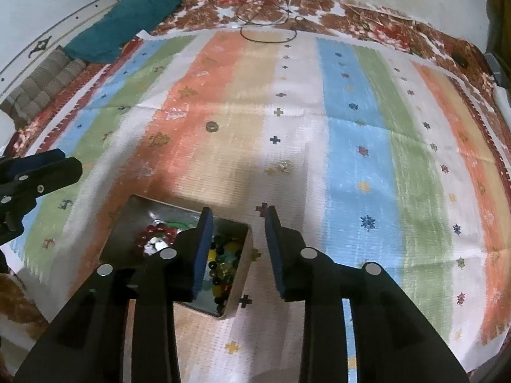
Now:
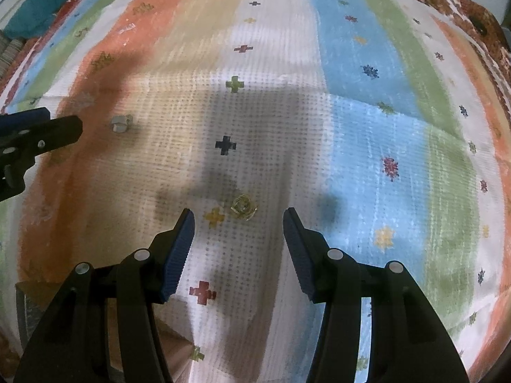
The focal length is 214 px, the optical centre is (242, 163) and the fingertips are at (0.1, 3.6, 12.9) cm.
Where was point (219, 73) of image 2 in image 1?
[270, 106]
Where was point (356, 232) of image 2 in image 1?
[346, 180]
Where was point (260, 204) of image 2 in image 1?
[294, 166]
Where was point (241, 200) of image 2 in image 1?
[284, 164]
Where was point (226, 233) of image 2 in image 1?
[276, 179]
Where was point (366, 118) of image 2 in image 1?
[348, 127]
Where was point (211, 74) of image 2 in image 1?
[266, 106]
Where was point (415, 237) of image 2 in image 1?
[386, 190]
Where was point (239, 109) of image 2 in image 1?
[281, 124]
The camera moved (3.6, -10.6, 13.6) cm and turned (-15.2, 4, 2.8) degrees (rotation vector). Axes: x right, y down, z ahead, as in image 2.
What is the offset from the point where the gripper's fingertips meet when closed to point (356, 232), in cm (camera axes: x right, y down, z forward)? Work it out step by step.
Match in image 1: (346, 180)
Lens distortion: large, but it mostly cancels out here
With the camera's turn undone = (346, 180) rotated by (15.2, -4, -2.8) degrees = (329, 118)
Parallax in y = 118 − 232 = -114 px
Pixels from centre = 118 − 163 = -45 px
Depth = (focal length × move down − pixels from centre × move ahead) / parallax = (214 × (-10.6) − (-45) × 13.6) / (-114) = (-2268.4 − (-612)) / (-114) = -1656.4 / (-114) = 14.5 cm
Right of the camera ≈ 8.9 cm
Down from the camera ≈ 5.5 cm
From the fingertips = (right, down, depth) − fingertips = (8.9, 5.5, 14.5) − (0.1, 3.6, 12.9) = (8.8, 1.9, 1.6) cm
Between the fingers? no
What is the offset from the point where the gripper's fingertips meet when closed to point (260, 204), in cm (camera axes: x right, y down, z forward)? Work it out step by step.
Match in image 1: (294, 166)
Lens distortion: small
With the camera's turn undone = (294, 166) rotated by (15.2, -4, -2.8) degrees = (278, 106)
Parallax in y = 106 − 204 = -98 px
Pixels from centre = 106 − 163 = -57 px
Depth = (focal length × move down − pixels from centre × move ahead) / parallax = (214 × (-10.6) − (-57) × 13.6) / (-98) = (-2268.4 − (-775.2)) / (-98) = -1493.2 / (-98) = 15.2 cm
Right of the camera = (x − centre x) × depth / focal length = (260 − 242) × 15.2 / 214 = 1.3 cm
Down from the camera = (y − centre y) × depth / focal length = (204 − 163) × 15.2 / 214 = 2.9 cm
From the fingertips = (right, down, depth) − fingertips = (1.3, 2.9, 15.2) − (0.1, 3.6, 12.9) = (1.2, -0.7, 2.3) cm
Between the fingers? no
